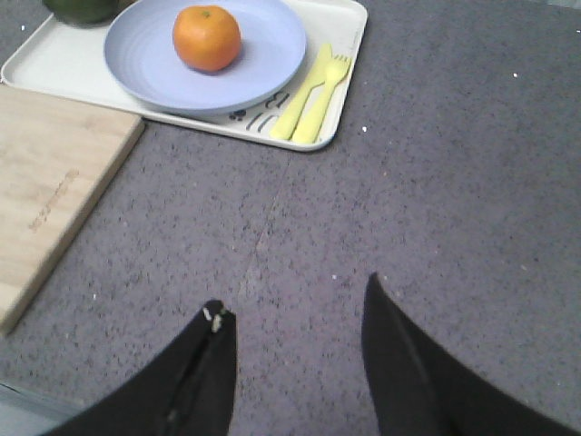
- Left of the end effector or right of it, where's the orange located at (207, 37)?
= left
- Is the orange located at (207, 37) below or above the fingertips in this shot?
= above
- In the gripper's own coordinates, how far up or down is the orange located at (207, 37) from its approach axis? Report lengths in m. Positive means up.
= 0.072
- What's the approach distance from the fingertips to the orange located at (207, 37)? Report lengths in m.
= 0.398
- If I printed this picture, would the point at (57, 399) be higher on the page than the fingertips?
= no
